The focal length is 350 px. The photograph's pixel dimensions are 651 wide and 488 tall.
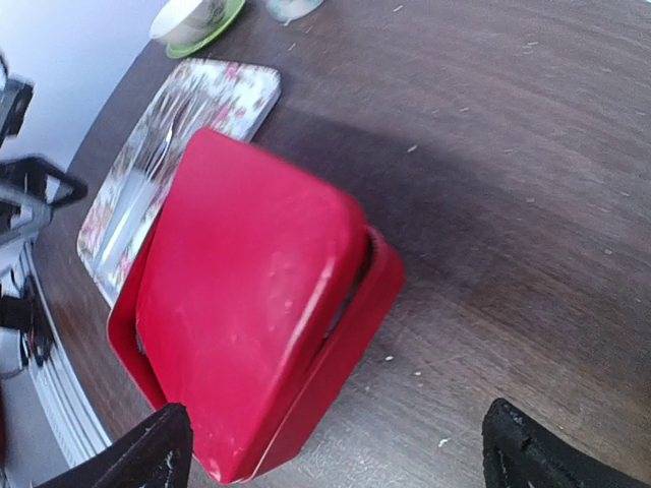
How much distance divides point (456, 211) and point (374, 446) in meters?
0.166

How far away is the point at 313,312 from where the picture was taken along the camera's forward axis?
132mm

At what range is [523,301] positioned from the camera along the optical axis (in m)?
0.189

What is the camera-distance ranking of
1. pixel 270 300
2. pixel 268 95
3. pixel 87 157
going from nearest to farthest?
pixel 270 300, pixel 268 95, pixel 87 157

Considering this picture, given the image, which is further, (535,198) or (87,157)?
(87,157)

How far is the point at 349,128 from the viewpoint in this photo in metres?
0.275

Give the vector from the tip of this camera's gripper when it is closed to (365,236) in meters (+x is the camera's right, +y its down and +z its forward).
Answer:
(0.012, -0.057, 0.041)

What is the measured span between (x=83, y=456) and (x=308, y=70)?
532 millimetres

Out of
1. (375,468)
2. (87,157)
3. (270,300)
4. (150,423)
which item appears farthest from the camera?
(87,157)

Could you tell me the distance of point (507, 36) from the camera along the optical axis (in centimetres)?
24.2

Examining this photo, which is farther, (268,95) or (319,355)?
(268,95)

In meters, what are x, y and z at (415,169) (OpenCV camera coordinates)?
(0.062, -0.053, 0.243)

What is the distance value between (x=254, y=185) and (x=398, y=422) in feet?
0.550

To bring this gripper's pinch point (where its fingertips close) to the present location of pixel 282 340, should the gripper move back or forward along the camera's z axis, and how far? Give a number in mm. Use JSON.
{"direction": "forward", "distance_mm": 46}

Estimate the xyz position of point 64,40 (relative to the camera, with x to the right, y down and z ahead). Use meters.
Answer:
(-0.482, -0.366, 0.420)

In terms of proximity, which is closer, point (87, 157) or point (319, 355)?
point (319, 355)

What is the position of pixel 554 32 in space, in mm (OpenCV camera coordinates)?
(201, -188, 224)

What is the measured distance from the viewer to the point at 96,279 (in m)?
0.341

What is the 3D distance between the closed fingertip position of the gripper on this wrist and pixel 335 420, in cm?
13.9

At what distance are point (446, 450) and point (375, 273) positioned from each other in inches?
4.90

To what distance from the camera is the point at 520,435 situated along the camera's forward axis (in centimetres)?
6.9

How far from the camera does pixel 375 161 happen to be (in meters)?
0.257

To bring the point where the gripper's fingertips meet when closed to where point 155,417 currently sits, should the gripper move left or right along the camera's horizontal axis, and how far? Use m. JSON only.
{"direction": "left", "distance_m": 0.050}

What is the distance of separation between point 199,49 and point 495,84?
0.399 meters

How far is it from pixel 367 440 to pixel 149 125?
1.339 ft

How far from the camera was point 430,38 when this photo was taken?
0.891 feet

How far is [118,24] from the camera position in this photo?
1.582ft
